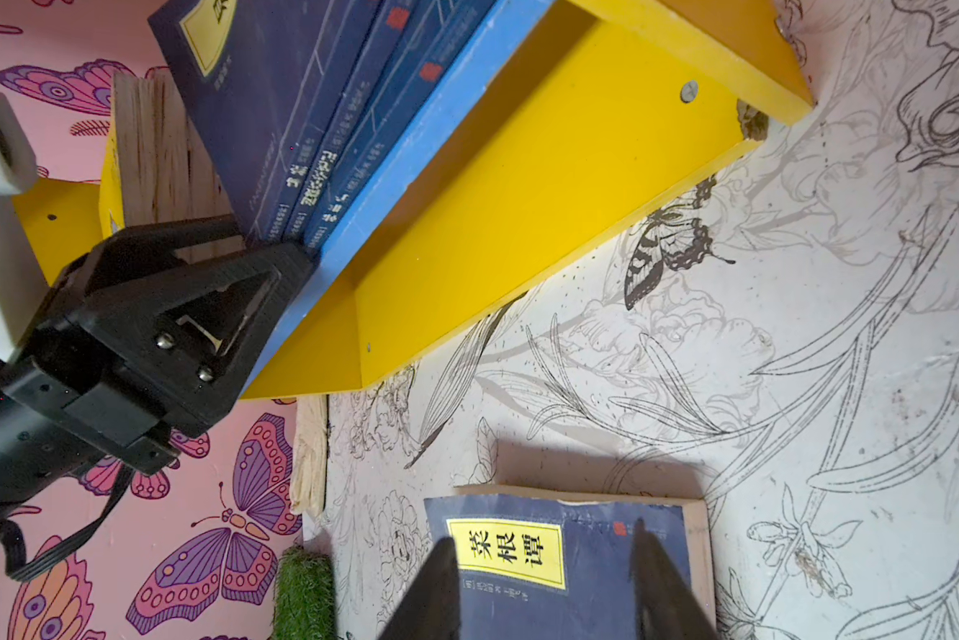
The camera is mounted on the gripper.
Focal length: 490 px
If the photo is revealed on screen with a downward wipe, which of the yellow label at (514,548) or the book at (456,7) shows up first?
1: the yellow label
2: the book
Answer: 2
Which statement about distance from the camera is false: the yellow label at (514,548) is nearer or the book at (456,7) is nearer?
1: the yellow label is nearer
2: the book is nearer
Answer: 1
